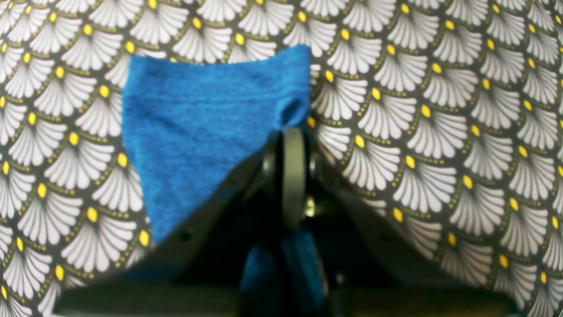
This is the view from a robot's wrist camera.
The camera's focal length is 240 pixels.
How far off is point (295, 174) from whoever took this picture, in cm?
9.8 centimeters
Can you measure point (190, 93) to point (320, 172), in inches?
3.4 inches
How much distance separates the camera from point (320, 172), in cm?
9.4 centimeters
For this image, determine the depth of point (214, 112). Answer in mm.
130 millimeters
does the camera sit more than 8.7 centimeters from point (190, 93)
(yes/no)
yes
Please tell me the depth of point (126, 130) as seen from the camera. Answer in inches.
4.8 inches
